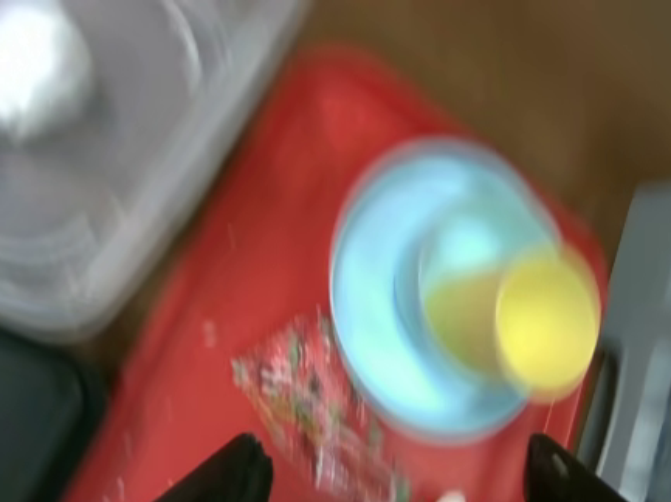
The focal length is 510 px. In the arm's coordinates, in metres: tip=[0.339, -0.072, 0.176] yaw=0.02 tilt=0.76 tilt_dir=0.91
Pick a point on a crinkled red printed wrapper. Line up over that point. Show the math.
Crinkled red printed wrapper: pixel (292, 377)
Spot straight below the gripper: (203, 378)
Offset right in the image ~ 0.047 m
Offset up in the image ~ -0.001 m
Image right, in the arm's axes = (cos(yaw), sin(yaw)) = (cos(0.02), sin(0.02)) = (1.000, 0.020)
Image up, in the arm's axes = (-sin(yaw), cos(yaw)) = (-0.020, 1.000)
Move = offset right * image right + offset up * image up = 0.047 * (1.000, 0.020) + (-0.001) * (-0.020, 1.000) = (0.047, 0.000) m
Target = tip + move = (0.339, -0.072) + (0.047, 0.000) = (0.386, -0.072) m
Distance to move = sqrt(0.047**2 + 0.000**2) = 0.047 m
Lined up already (within 0.02 m)? 0.047 >= 0.02, so no
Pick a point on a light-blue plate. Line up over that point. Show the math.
Light-blue plate: pixel (439, 175)
Spot straight below the gripper: (203, 378)
Offset right in the image ~ 0.139 m
Offset up in the image ~ 0.127 m
Image right, in the arm's axes = (cos(yaw), sin(yaw)) = (cos(0.02), sin(0.02)) = (1.000, 0.020)
Image up, in the arm's axes = (-sin(yaw), cos(yaw)) = (-0.020, 1.000)
Move = offset right * image right + offset up * image up = 0.139 * (1.000, 0.020) + 0.127 * (-0.020, 1.000) = (0.136, 0.130) m
Target = tip + move = (0.339, -0.072) + (0.136, 0.130) = (0.475, 0.058) m
Distance to move = sqrt(0.136**2 + 0.130**2) = 0.188 m
Lined up already (within 0.02 m)? 0.188 >= 0.02, so no
